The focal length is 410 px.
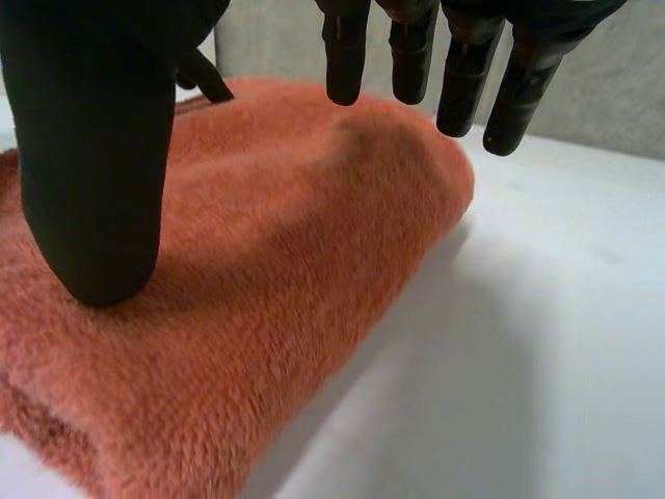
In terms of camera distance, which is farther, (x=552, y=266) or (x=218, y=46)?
(x=218, y=46)

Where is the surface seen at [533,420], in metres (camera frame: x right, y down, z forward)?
(0.102, 0.087, 0.202)

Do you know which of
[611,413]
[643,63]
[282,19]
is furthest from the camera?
[282,19]

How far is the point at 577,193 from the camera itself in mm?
376

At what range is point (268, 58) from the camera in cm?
78.3

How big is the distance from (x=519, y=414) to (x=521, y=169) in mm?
296

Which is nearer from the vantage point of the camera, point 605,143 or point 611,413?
point 611,413

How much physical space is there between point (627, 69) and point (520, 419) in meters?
0.469

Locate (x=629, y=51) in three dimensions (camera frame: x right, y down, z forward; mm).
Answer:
(343, -223, 464)

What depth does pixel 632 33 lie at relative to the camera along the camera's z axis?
45.7 cm

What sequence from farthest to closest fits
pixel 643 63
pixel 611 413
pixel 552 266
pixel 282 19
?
pixel 282 19, pixel 643 63, pixel 552 266, pixel 611 413

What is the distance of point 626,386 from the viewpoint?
0.218m

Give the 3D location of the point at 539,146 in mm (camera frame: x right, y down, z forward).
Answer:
(259, -123, 499)

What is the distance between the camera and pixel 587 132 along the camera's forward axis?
1.689ft

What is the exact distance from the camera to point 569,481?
17.8 centimetres

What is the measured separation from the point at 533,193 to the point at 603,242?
8.1 centimetres

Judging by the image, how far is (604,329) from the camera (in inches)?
9.81

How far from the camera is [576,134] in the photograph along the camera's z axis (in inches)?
20.59

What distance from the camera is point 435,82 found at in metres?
0.608

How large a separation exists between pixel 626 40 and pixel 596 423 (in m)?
0.464

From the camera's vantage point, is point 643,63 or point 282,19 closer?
point 643,63

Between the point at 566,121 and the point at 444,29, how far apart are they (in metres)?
0.210

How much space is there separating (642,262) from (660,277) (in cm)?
1.5
